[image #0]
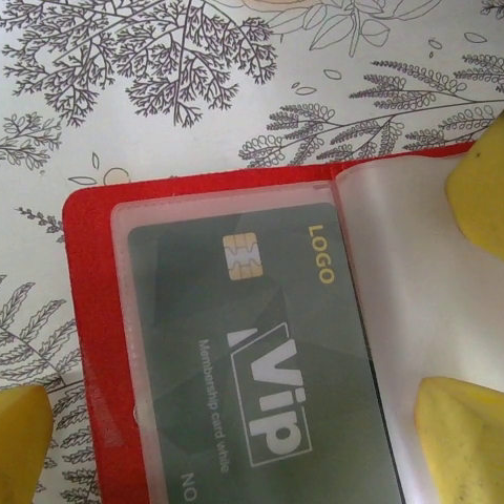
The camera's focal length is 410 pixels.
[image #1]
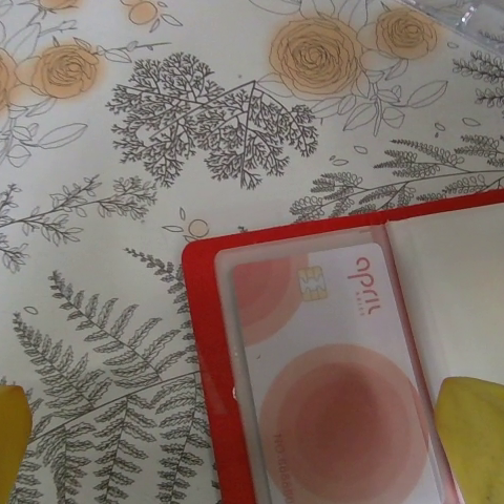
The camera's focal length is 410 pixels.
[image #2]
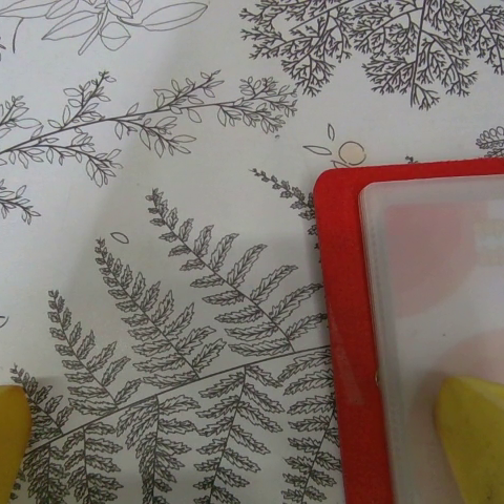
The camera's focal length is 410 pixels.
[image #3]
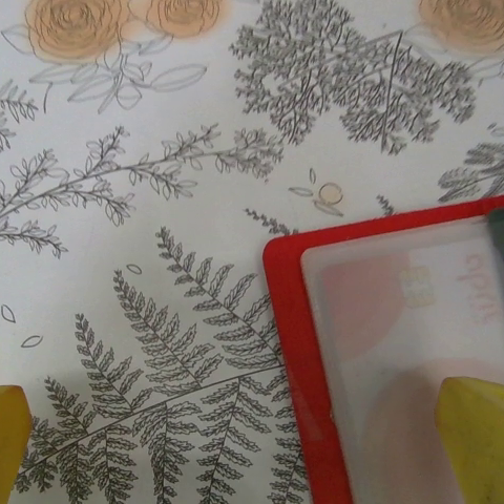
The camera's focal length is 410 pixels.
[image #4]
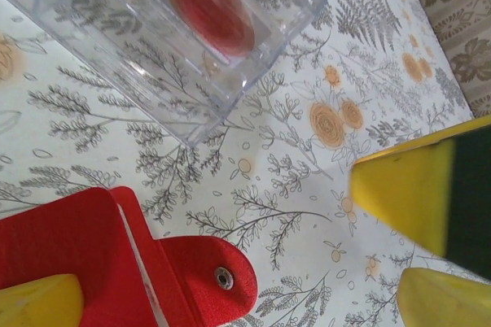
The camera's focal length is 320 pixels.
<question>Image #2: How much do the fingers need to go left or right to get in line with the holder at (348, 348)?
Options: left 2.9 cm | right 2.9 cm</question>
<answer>right 2.9 cm</answer>
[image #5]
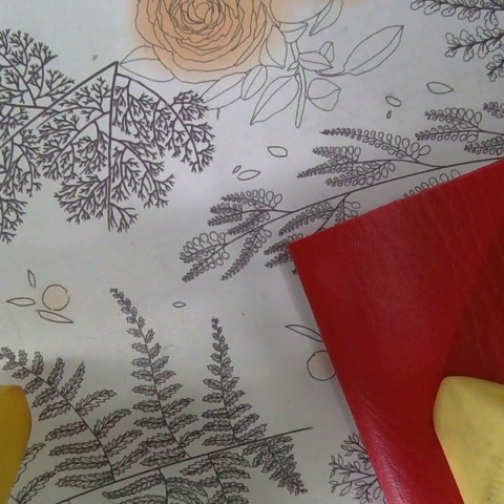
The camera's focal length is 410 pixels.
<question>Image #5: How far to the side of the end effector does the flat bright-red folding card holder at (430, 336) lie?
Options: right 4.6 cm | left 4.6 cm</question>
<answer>right 4.6 cm</answer>
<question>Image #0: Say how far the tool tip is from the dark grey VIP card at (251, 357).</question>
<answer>1.2 cm.</answer>
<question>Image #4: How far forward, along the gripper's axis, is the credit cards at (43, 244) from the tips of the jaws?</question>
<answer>1.0 cm.</answer>
